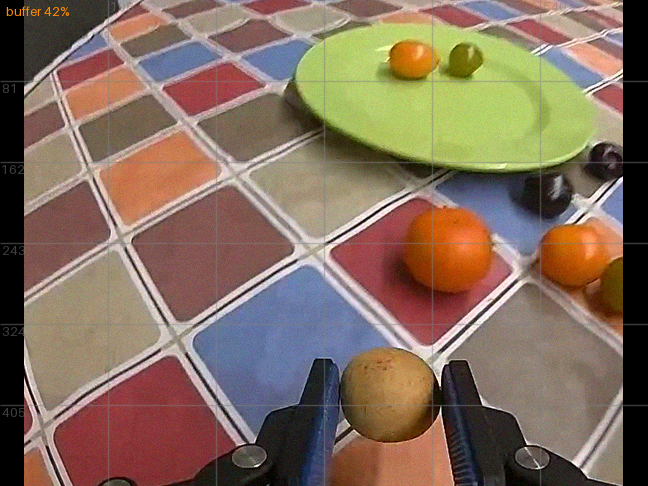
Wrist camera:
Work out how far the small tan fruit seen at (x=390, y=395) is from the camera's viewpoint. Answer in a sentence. The small tan fruit seen at (x=390, y=395) sits about 10.6 centimetres away.
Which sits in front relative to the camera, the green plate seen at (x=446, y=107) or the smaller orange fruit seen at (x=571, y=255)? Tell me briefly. The smaller orange fruit.
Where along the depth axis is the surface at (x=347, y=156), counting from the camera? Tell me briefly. 26.5 centimetres, roughly.
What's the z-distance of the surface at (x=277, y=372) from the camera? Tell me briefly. Close to 17.2 centimetres.
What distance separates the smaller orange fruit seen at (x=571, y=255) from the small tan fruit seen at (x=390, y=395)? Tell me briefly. Approximately 12.6 centimetres.
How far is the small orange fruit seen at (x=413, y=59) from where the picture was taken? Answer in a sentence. I'd say 31.0 centimetres.
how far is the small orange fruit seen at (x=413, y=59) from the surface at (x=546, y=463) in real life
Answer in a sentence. My estimate is 30.0 centimetres.
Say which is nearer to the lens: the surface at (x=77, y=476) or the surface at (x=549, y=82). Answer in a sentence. The surface at (x=77, y=476) is the nearer one.
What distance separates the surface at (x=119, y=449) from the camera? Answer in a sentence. The camera is 14.9 centimetres from the surface at (x=119, y=449).
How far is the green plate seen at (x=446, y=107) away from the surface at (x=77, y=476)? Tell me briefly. Close to 30.3 centimetres.
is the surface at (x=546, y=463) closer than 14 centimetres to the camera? yes
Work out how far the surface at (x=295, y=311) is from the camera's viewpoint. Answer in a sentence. The surface at (x=295, y=311) sits about 19.2 centimetres away.
